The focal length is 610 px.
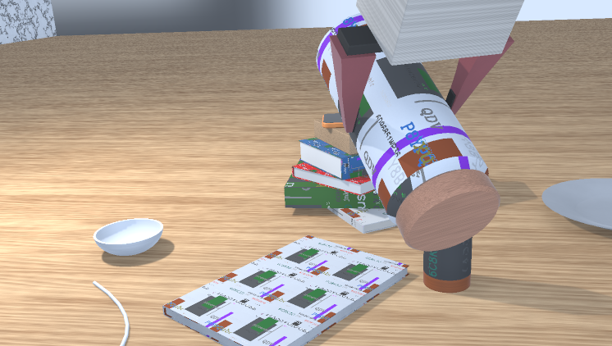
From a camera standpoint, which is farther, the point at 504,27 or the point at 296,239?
the point at 296,239

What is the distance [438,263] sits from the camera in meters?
0.655

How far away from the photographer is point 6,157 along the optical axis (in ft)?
4.375

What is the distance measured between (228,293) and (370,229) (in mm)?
251

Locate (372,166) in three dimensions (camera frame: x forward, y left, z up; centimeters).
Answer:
(33.7, -3.7, 0.4)

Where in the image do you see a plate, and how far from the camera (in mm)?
(611, 203), 881 mm

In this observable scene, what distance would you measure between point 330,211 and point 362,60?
24.57 inches

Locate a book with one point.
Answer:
(285,298)

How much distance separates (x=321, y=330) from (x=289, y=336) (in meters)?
0.039

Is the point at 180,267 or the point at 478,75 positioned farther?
the point at 180,267

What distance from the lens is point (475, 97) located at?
1747 millimetres

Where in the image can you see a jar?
(416, 152)

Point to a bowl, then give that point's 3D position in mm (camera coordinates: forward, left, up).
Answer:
[129, 234], at (844, 244, -86)

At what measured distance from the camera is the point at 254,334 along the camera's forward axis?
57.9 centimetres

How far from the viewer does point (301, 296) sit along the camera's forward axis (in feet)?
2.122

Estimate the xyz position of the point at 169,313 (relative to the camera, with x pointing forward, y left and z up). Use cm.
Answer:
(64.3, 14.4, -14.8)

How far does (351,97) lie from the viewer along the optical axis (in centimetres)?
33.1

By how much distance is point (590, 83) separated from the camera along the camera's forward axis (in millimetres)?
1881

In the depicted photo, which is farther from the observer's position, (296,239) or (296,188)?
(296,188)

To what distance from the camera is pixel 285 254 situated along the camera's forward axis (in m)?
0.750

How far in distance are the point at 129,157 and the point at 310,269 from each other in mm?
697
